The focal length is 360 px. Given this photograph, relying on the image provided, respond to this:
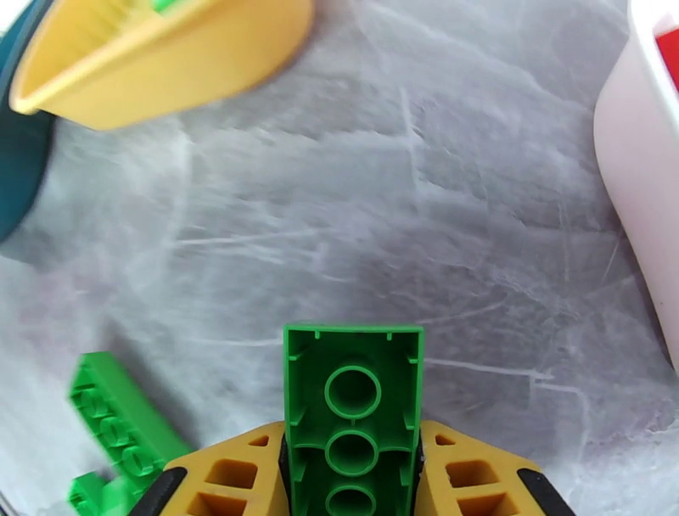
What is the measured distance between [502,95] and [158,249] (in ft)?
0.502

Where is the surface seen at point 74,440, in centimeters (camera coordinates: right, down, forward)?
(-16.4, 10.8, 13.9)

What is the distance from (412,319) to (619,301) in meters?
0.080

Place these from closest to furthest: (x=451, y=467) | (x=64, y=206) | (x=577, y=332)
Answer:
(x=451, y=467)
(x=577, y=332)
(x=64, y=206)

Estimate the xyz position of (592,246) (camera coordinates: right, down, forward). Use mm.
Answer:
(88, -5, 106)

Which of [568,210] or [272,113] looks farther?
[272,113]

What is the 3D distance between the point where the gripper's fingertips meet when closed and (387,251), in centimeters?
6.0

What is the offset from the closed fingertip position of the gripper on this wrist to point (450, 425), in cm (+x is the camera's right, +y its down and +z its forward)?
(3.2, 0.7, 1.9)

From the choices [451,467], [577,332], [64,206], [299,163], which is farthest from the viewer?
[64,206]

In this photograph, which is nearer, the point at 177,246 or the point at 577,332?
the point at 577,332

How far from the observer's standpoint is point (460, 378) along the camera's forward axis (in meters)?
0.110

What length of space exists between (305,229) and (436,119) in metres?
0.062

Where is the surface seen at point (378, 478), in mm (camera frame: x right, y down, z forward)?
(7, 53, 75)

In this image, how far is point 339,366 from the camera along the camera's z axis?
76mm

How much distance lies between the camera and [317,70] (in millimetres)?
133

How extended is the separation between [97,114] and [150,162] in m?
0.038

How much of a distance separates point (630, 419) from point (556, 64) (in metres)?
0.149

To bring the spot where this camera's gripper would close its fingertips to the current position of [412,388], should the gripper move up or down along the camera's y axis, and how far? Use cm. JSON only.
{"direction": "up", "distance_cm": 2.0}

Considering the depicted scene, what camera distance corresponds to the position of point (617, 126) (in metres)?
0.082

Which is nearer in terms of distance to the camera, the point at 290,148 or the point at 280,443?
the point at 280,443

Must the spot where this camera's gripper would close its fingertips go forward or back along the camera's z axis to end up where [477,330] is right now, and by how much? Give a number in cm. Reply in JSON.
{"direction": "forward", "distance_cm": 2.1}

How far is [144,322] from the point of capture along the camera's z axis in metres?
0.135

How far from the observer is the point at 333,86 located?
0.428ft

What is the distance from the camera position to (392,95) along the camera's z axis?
125 mm

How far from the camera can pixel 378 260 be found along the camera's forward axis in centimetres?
12.0

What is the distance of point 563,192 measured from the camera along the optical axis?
110 millimetres
